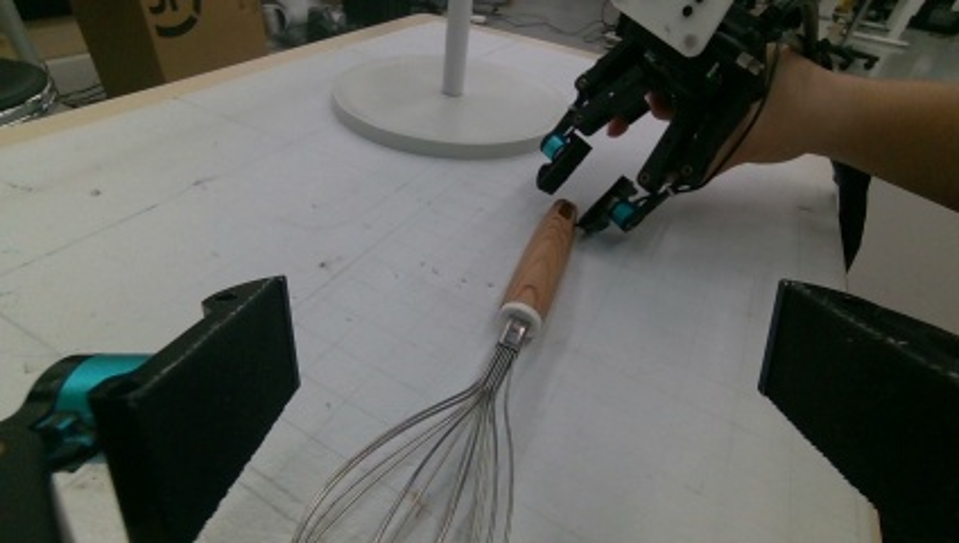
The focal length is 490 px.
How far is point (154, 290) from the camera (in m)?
0.23
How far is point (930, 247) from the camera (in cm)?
163.0
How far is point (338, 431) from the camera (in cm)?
18.8
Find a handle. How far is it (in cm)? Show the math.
Position in the image: (537, 274)
Endpoints: (523, 257), (562, 275)
Apparent size = sqrt((562 - 523)^2 + (275 - 257)^2) = 43 px
Real size: about 2.2 cm
Depth = focal length * real size / apparent size = 490 * 2.2 / 43 = 25.1 cm
